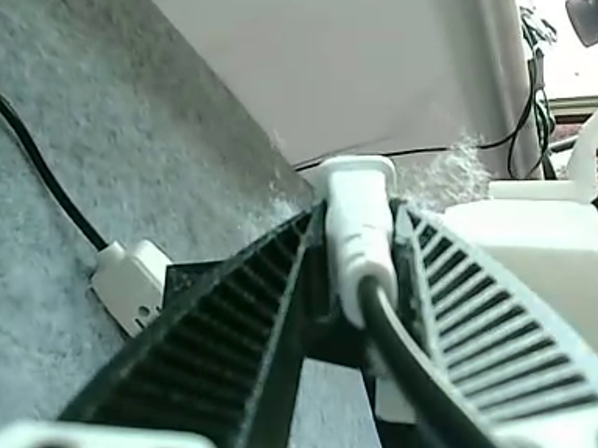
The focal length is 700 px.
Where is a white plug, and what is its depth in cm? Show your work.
Position in the image: (126, 280)
Opposite edges: (106, 306), (161, 251)
Apparent span = √((161 - 106)² + (306 - 251)²) = 78 px
Real span ≈ 3.2 cm
Depth = focal length · real span / apparent span = 700 · 3.2 / 78 = 28.7 cm
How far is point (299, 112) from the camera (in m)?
0.68
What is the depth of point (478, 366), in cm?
9.2
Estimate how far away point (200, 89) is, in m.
0.52
